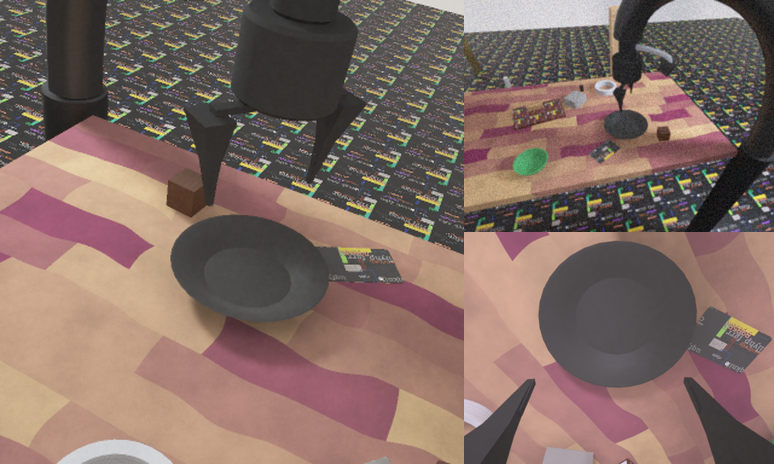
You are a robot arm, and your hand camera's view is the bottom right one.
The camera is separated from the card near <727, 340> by 11 inches.
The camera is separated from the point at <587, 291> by 9 inches.
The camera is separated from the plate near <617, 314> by 10 inches.
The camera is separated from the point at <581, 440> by 14 inches.
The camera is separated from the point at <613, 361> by 11 inches.
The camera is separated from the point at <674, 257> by 9 inches.
